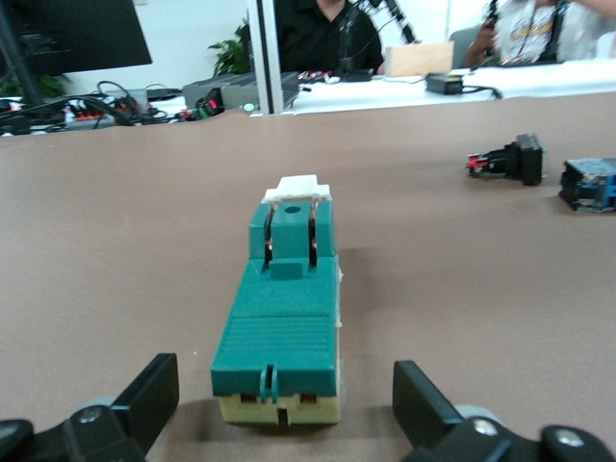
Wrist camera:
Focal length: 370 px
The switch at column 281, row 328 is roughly 44 millimeters across.
